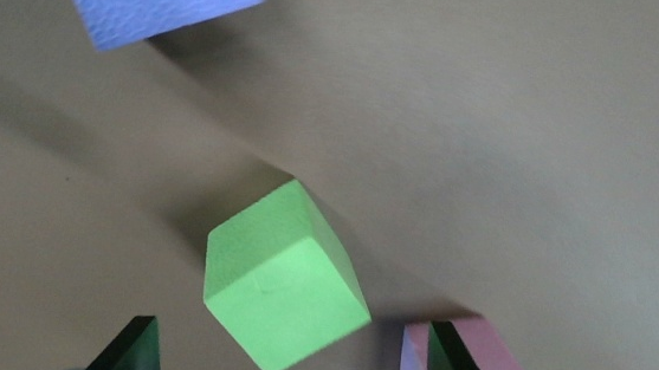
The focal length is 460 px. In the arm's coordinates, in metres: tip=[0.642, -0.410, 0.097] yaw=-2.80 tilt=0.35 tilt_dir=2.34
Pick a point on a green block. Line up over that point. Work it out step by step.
Green block: pixel (280, 285)
Going straight down, the gripper lands at: (283, 267)
Offset right in the picture ≈ -0.001 m
Offset up in the picture ≈ -0.009 m
Picture right, in the arm's axes = (cos(yaw), sin(yaw)) = (cos(-2.80), sin(-2.80)) = (-0.942, -0.335)
Picture up, in the arm's axes = (-sin(yaw), cos(yaw)) = (0.335, -0.942)
Move = offset right × picture right + offset up × picture up = -0.001 × (-0.942, -0.335) + (-0.009) × (0.335, -0.942) = (-0.002, 0.009) m
New position = tip + move = (0.642, -0.410) + (-0.002, 0.009) = (0.640, -0.401) m
Length of the move = √((-0.002)² + 0.009²) = 0.009 m
Lined up already (within 0.02 m)? 0.009 < 0.02, so yes
